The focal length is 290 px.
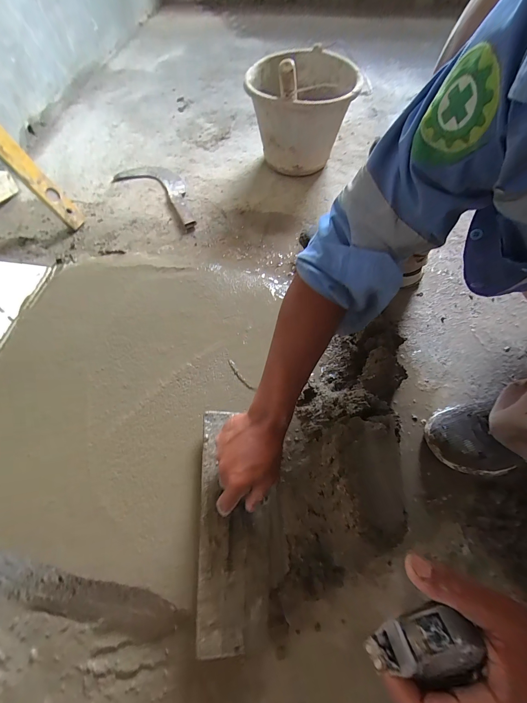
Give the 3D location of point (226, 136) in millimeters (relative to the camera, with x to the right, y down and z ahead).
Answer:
(-121, -695, 941)

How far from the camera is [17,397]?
53.2 centimetres

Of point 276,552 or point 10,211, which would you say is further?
point 10,211

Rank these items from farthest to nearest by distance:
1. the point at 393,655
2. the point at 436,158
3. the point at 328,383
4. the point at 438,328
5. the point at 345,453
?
the point at 438,328
the point at 328,383
the point at 345,453
the point at 436,158
the point at 393,655

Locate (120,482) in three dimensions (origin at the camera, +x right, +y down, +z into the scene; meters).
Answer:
(-0.228, 0.209, 0.465)

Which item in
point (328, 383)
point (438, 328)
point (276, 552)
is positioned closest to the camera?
point (276, 552)

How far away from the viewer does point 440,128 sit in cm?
22.1

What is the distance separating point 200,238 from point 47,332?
408 mm

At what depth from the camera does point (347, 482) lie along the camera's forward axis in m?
0.33

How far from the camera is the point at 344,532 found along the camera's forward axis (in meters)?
0.34

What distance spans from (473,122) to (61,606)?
2.340 feet

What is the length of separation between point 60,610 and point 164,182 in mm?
959

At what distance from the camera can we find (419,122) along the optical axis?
0.24 meters

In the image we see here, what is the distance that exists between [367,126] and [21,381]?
1175mm

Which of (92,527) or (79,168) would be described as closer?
(92,527)

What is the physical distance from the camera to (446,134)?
0.22m

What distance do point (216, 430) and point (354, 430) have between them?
217 millimetres

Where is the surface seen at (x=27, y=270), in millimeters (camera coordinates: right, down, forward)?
(-548, -188, 676)

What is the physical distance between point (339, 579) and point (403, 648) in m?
0.26

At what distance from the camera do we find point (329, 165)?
0.85 m

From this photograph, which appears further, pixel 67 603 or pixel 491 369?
pixel 491 369

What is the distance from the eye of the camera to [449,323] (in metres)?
0.61

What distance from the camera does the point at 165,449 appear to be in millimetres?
488
